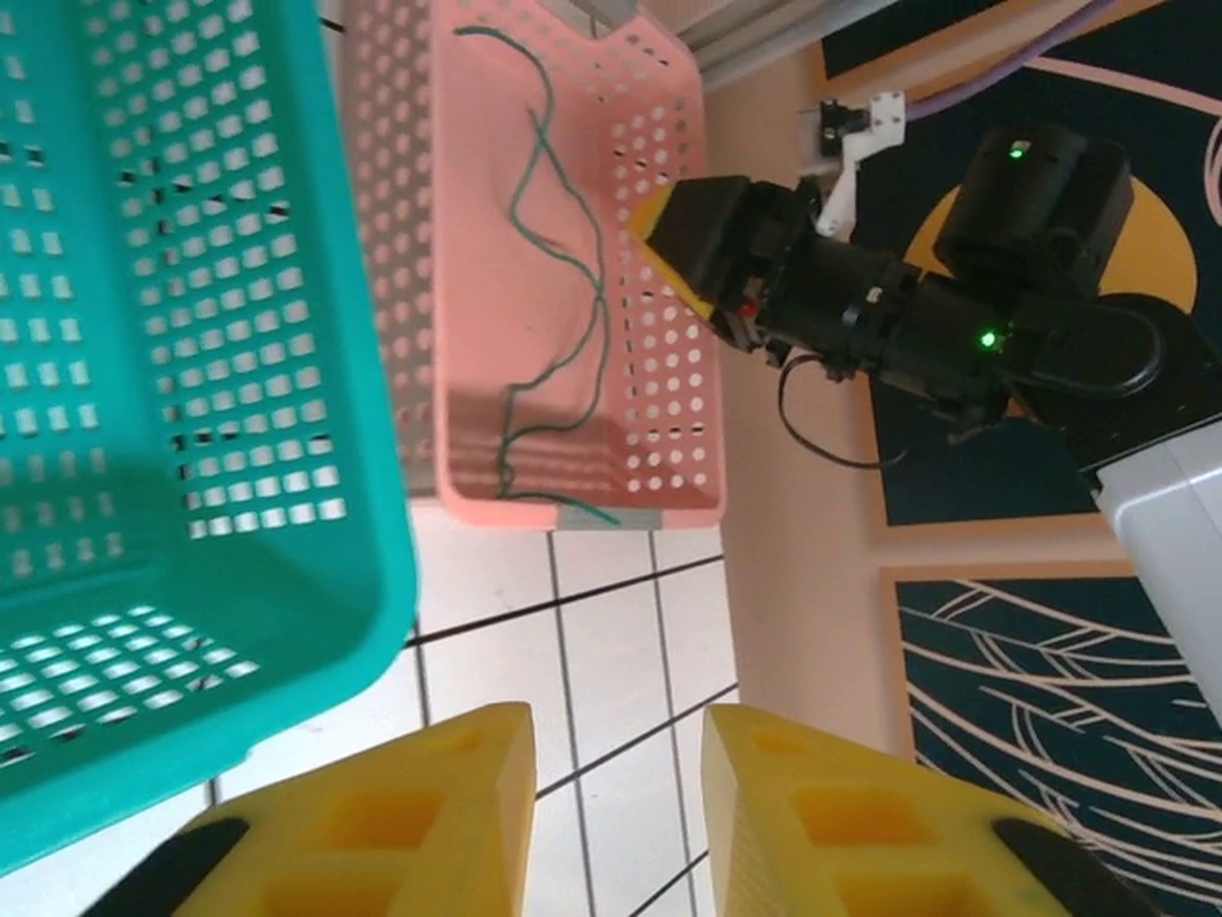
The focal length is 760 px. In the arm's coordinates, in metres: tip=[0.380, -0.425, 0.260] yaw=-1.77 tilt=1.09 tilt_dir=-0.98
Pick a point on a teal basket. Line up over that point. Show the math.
Teal basket: pixel (210, 568)
Where the gripper would land: (76, 678)
Error right in the image ≈ 0.046 m
Error up in the image ≈ 0.034 m
Image right, in the arm's axes = (cos(yaw), sin(yaw)) = (cos(-1.77), sin(-1.77)) = (-0.198, -0.980)
Image up, in the arm's axes = (-sin(yaw), cos(yaw)) = (0.980, -0.198)
Move = error right × image right + error up × image up = 0.046 × (-0.198, -0.980) + 0.034 × (0.980, -0.198) = (0.024, -0.052) m
New position = tip + move = (0.380, -0.425) + (0.024, -0.052) = (0.404, -0.477) m
Distance to move = √(0.024² + (-0.052)²) = 0.057 m
Already lined up (within 0.02 m)? 0.057 ≥ 0.02, so no
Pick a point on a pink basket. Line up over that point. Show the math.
Pink basket: pixel (478, 310)
Where the gripper would land: (76, 678)
Error right in the image ≈ 0.183 m
Error up in the image ≈ 0.183 m
Image right, in the arm's axes = (cos(yaw), sin(yaw)) = (cos(-1.77), sin(-1.77)) = (-0.198, -0.980)
Image up, in the arm's axes = (-sin(yaw), cos(yaw)) = (0.980, -0.198)
Move = error right × image right + error up × image up = 0.183 × (-0.198, -0.980) + 0.183 × (0.980, -0.198) = (0.143, -0.216) m
New position = tip + move = (0.380, -0.425) + (0.143, -0.216) = (0.523, -0.641) m
Distance to move = √(0.143² + (-0.216)²) = 0.259 m
Already lined up (within 0.02 m)? 0.259 ≥ 0.02, so no
